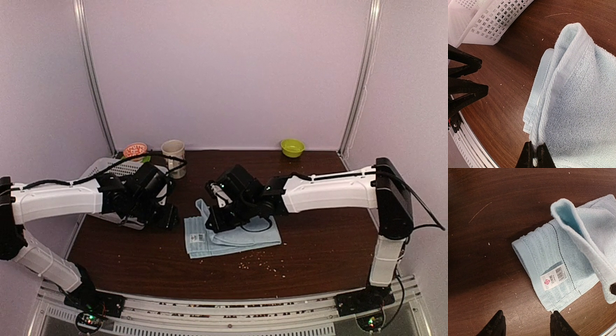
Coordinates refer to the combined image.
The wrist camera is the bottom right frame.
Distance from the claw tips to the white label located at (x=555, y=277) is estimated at 4.3 inches.
